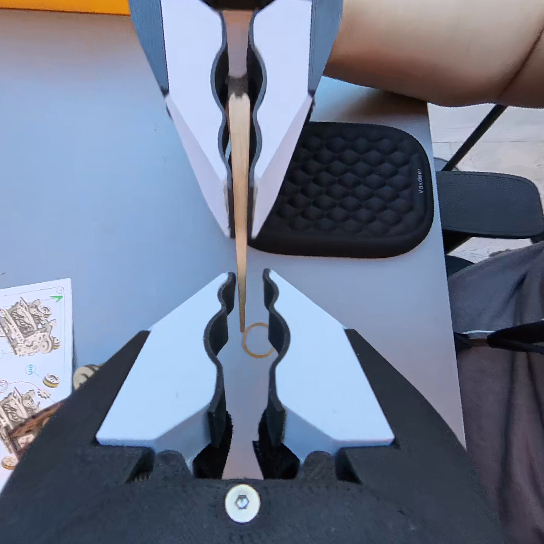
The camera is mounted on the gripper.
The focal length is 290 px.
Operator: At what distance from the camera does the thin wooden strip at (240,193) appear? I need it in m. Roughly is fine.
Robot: 0.13 metres
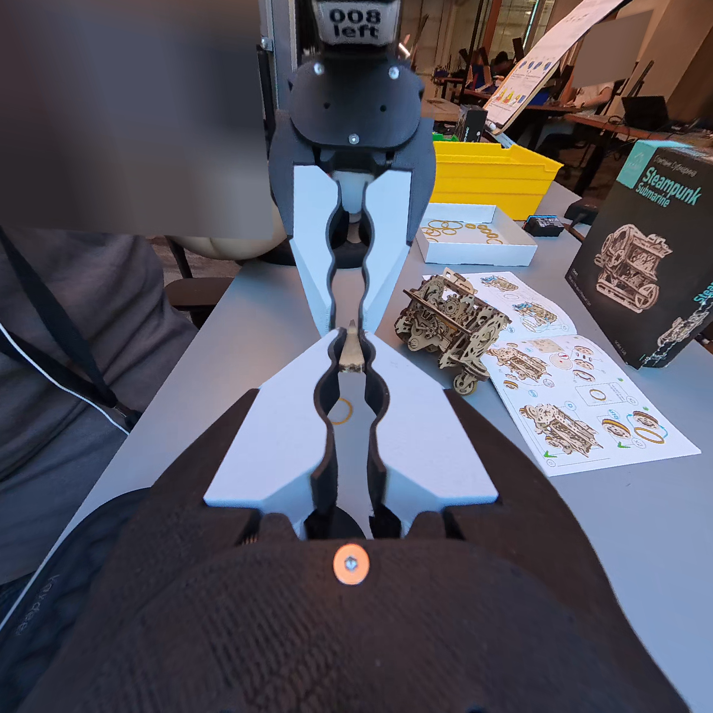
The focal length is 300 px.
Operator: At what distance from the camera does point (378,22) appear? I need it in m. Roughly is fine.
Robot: 0.14 metres
